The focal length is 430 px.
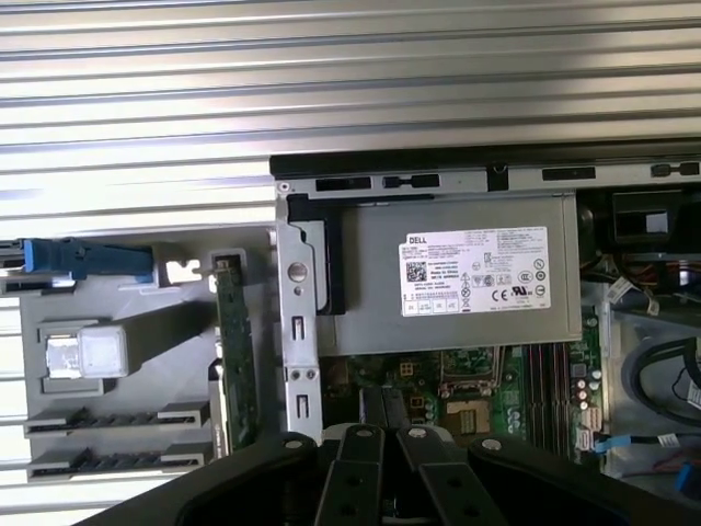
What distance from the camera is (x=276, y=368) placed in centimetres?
37.8

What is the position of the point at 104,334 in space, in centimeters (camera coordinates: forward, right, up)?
(23.4, -13.4, -3.7)

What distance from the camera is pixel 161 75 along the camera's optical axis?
374 mm

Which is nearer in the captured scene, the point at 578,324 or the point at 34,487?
the point at 578,324

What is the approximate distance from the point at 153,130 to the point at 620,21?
414mm

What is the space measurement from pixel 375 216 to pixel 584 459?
30.5cm

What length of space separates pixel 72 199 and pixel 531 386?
42.7 cm

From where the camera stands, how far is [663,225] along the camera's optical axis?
22.7 centimetres

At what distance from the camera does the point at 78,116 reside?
0.375 m

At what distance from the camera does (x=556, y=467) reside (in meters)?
0.095

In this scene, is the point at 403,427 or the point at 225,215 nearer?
the point at 403,427

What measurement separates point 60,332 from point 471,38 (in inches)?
16.93

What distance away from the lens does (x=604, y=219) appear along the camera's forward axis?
14.00 inches

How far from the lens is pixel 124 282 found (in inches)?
14.57

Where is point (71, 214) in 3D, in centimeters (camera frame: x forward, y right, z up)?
(37.6, -24.5, 4.7)

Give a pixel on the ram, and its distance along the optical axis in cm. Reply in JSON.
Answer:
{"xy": [122, 416], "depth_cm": 36.8}

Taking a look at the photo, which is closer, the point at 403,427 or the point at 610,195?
the point at 403,427

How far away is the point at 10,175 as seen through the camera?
37.5cm
